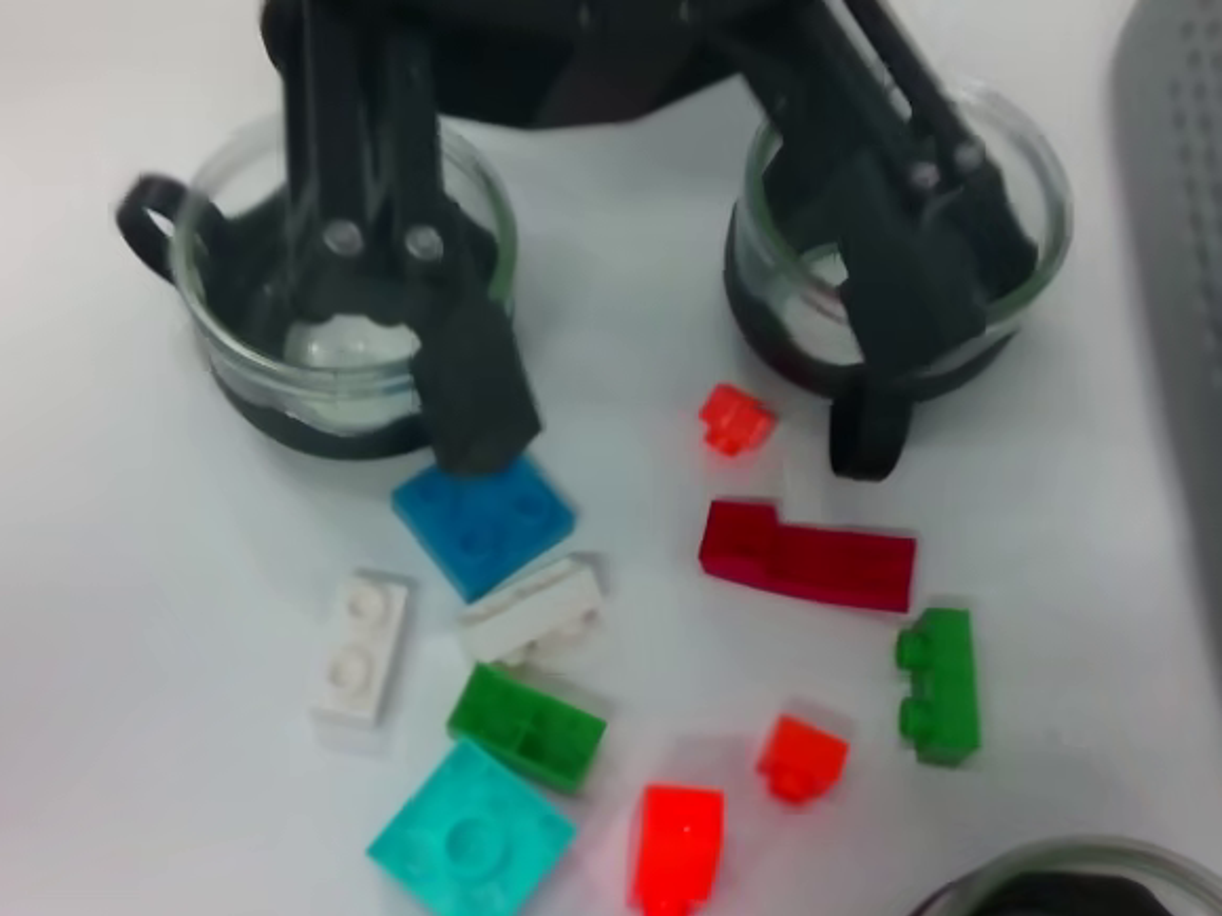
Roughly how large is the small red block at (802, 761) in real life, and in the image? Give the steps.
Actual span ≈ 1.8 cm
Edge pixels: (784, 801), (818, 728)
Span in the image = √((818 − 784)² + (801 − 728)²) = 81 px
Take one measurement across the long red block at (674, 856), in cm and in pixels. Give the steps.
Actual span ≈ 1.6 cm
Edge pixels: (637, 852), (719, 861)
Span in the image = √((719 − 637)² + (861 − 852)²) = 82 px
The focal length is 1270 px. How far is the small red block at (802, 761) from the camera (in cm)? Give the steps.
Depth = focal length × actual span / span in the image = 1270 × 1.8 / 81 = 28.2 cm
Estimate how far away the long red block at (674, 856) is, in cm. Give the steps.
Depth = focal length × actual span / span in the image = 1270 × 1.6 / 82 = 24.8 cm
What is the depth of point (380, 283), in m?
0.192
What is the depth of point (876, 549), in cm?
29.6
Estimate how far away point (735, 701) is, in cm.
29.1
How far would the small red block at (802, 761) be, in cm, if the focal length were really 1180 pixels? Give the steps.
Depth = focal length × actual span / span in the image = 1180 × 1.8 / 81 = 26.2 cm
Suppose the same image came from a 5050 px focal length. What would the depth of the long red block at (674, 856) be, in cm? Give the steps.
Depth = focal length × actual span / span in the image = 5050 × 1.6 / 82 = 98.5 cm
